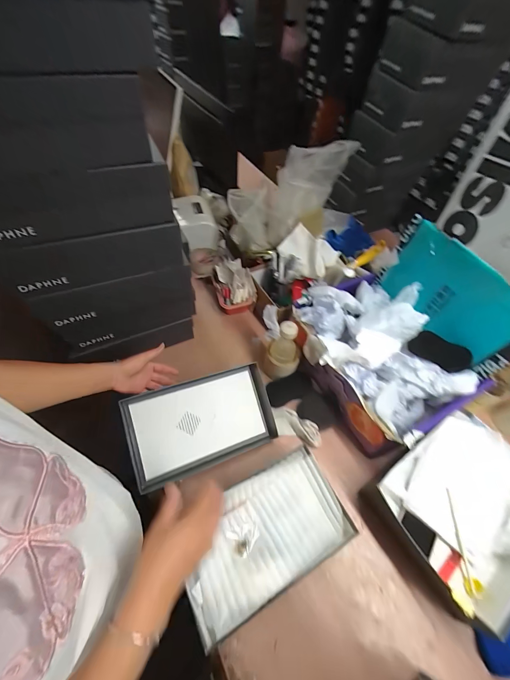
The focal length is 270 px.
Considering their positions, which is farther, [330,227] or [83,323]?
[330,227]

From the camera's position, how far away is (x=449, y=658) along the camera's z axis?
1.528ft

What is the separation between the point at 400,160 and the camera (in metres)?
0.90

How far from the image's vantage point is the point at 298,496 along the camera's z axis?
0.51 m

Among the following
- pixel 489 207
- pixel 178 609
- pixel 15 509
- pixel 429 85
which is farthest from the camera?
pixel 178 609

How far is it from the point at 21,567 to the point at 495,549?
2.399 ft

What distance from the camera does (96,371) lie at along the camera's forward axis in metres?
0.51

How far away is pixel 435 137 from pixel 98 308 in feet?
3.54

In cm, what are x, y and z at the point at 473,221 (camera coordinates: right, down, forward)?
(43.6, -23.7, 54.8)

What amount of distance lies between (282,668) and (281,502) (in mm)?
252

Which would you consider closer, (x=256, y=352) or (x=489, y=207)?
(x=489, y=207)

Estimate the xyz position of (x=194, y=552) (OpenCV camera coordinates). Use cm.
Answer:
(-7.7, 26.8, 34.5)

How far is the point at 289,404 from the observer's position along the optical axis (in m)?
0.70

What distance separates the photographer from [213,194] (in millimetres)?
1037

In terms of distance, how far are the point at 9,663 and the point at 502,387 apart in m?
0.91

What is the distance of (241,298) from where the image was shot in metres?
0.80

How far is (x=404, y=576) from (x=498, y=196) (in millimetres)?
741

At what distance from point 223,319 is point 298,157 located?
0.50 meters

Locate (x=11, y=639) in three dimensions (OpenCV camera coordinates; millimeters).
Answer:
(-160, 197, 181)

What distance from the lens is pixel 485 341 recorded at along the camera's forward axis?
0.59 metres

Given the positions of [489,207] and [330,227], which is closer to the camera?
[489,207]

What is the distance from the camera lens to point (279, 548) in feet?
1.53

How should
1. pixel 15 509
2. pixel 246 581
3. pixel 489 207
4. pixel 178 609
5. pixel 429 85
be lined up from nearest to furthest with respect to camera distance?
pixel 15 509
pixel 246 581
pixel 489 207
pixel 429 85
pixel 178 609
